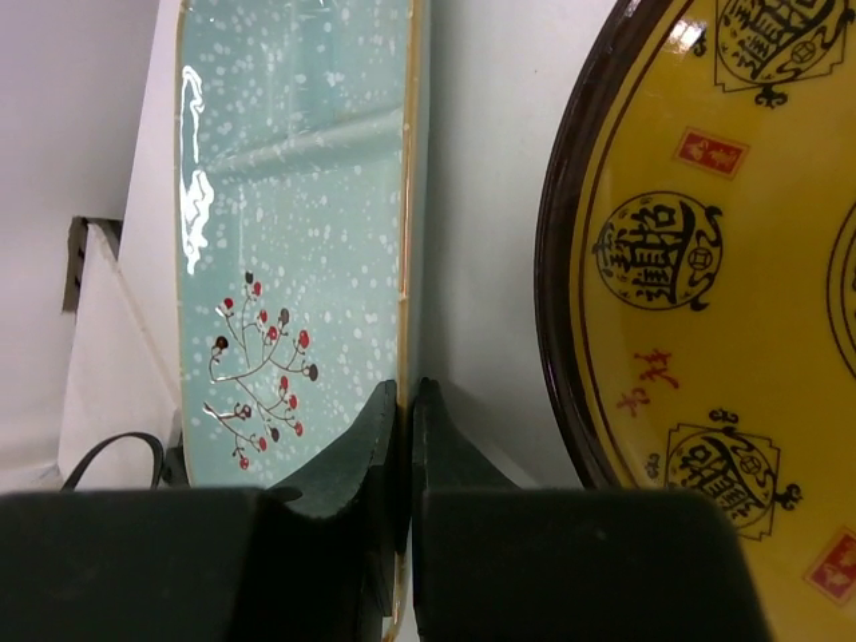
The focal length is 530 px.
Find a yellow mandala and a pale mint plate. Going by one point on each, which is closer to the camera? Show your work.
Yellow mandala: pixel (709, 268), depth ≈ 9.4 cm
Pale mint plate: pixel (294, 240), depth ≈ 17.8 cm
Compare the depths: 9.4 < 17.8
Answer: yellow mandala
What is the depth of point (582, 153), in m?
0.101
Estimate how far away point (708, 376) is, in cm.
9.4
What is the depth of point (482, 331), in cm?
13.6
